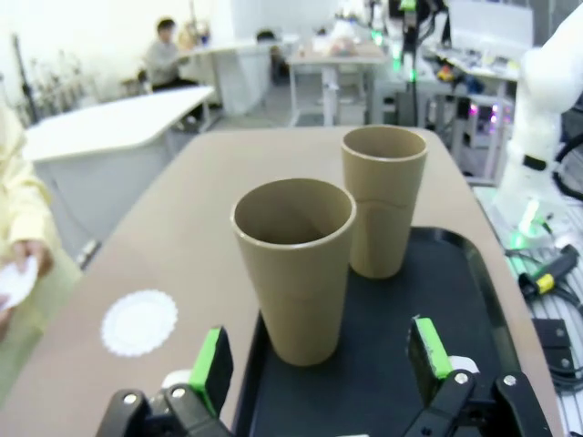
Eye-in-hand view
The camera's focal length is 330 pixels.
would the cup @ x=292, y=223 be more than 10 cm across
nope
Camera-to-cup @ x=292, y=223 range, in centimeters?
28.1 cm
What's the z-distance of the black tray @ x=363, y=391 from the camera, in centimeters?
26.9 cm
